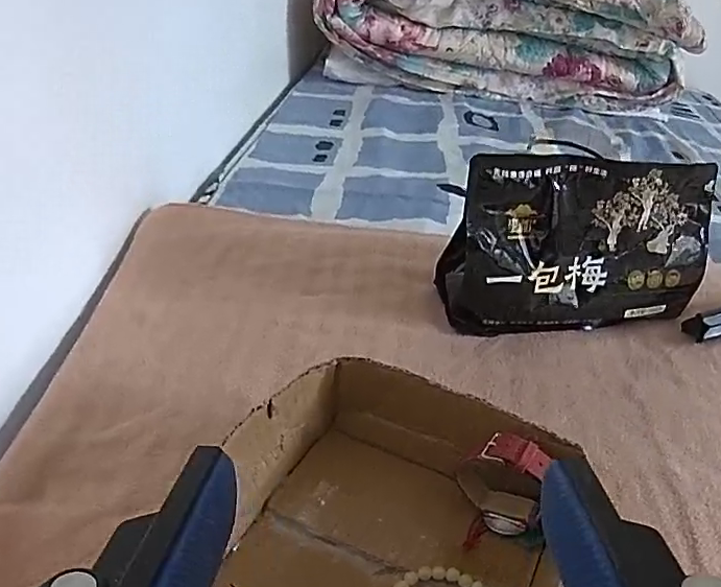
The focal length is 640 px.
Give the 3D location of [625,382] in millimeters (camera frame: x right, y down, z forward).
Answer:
(208, 70, 474)

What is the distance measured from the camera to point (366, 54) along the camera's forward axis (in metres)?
1.120

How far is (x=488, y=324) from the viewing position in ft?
1.693

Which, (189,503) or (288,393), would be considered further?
(288,393)

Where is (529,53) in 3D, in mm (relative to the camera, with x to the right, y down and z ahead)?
(310, -444, 1105)

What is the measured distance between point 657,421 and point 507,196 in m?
0.204

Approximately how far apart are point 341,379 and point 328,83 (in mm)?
897

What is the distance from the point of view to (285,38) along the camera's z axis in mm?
1074

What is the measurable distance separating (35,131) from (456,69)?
2.889 feet

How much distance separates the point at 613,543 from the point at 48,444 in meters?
0.382

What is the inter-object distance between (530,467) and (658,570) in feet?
0.805

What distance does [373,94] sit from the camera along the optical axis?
3.652ft

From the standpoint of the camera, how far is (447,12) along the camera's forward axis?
1.074 meters

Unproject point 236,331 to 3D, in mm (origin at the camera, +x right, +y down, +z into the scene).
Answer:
(-97, 29, 496)

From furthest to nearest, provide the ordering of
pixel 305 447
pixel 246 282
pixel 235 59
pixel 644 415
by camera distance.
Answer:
pixel 235 59 → pixel 246 282 → pixel 644 415 → pixel 305 447

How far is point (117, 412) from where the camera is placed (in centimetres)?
41.2

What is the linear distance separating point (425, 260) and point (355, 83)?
2.181 ft

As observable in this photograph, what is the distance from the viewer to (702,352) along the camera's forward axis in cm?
51.1

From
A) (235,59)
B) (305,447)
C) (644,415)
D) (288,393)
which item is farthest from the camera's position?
(235,59)

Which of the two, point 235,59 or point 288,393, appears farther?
point 235,59

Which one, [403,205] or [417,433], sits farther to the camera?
[403,205]

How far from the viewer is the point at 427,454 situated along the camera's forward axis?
38.5cm

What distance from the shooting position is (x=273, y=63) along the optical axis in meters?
1.031
